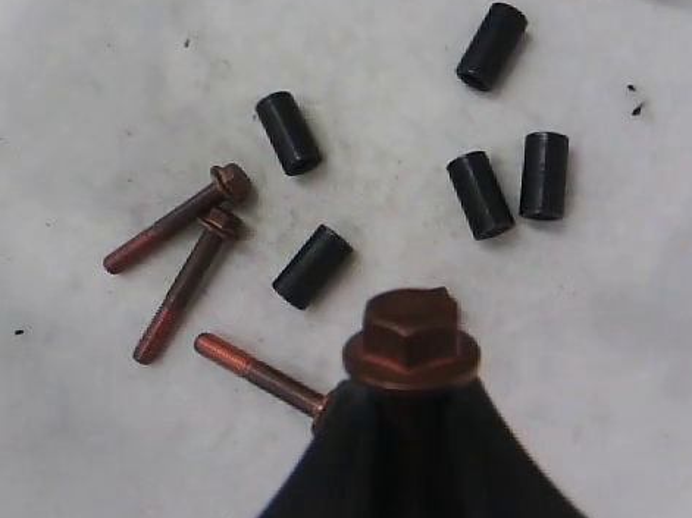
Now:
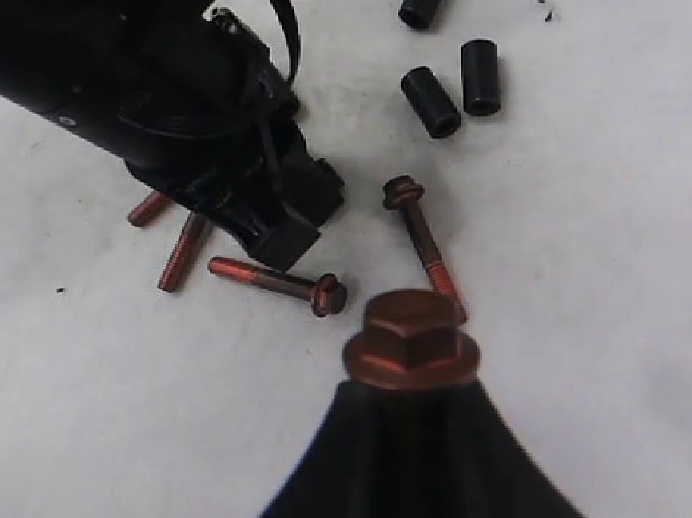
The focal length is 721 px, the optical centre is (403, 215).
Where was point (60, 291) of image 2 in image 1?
[19, 333]
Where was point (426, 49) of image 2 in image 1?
[483, 117]
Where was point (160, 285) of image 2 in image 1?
[136, 356]
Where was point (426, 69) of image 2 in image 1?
[482, 154]
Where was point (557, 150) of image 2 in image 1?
[621, 285]
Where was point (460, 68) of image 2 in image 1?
[522, 158]
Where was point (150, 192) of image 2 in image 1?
[136, 235]
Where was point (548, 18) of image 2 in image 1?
[636, 111]
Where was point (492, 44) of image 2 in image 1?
[564, 138]
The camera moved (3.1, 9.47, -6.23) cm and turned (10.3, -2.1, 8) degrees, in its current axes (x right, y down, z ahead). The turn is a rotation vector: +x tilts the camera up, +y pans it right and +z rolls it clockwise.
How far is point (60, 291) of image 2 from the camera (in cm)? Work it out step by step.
Same point in image 1: (19, 333)
Lens distortion: small
Corrected for the turn = (19, 333) rotated by (-10.3, 2.1, -8) degrees = (63, 521)
Shift in y = 521 − 291 = 230 px
Pixels from centre = 521 − 215 = 306 px
Depth = (focal length × move down − pixels from centre × move ahead) ÷ shift = (721 × 9.47 − 306 × (-6.23)) ÷ 230 = (6827.87 − (-1906.38)) ÷ 230 = 8734.25 ÷ 230 = 38.0 cm
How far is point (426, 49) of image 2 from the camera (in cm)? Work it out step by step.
Same point in image 1: (483, 117)
Lens distortion: small
Corrected for the turn = (483, 117) rotated by (-10.3, 2.1, -8) degrees = (504, 235)
Shift in y = 235 − 49 = 186 px
Pixels from centre = 235 − 215 = 20 px
Depth = (focal length × move down − pixels from centre × move ahead) ÷ shift = (721 × 9.47 − 20 × (-6.23)) ÷ 186 = (6827.87 − (-124.6)) ÷ 186 = 6952.47 ÷ 186 = 37.4 cm
